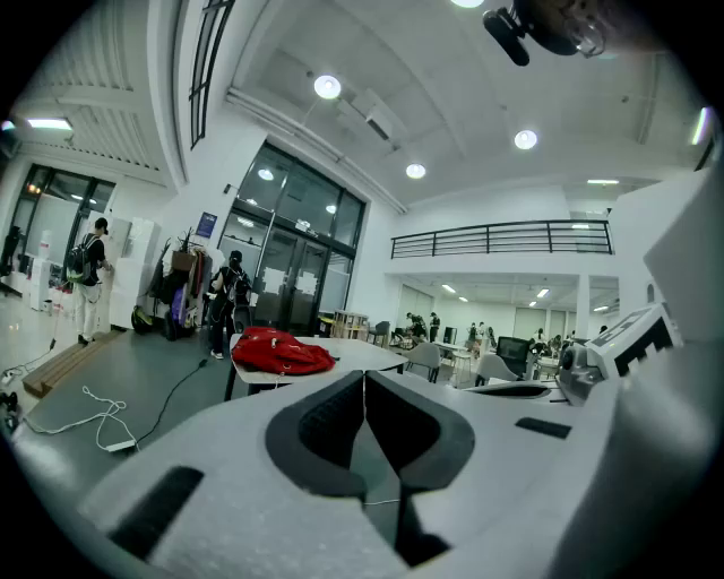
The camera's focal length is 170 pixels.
Query: Is the spot at pixel column 338, row 326 less than 200 cm from the camera? Reply YES or NO.
Result: NO
Query: How far does the spot at pixel column 273, row 287 lie from the point of view of this shot?
Result: Approx. 361 cm
Query: Which one is deeper in the image, the spot at pixel column 255, row 317 or the spot at pixel column 290, row 323?
Result: The spot at pixel column 290, row 323
Query: How far is the spot at pixel column 339, row 322 from me, looking through this camera?
Result: Approx. 351 cm
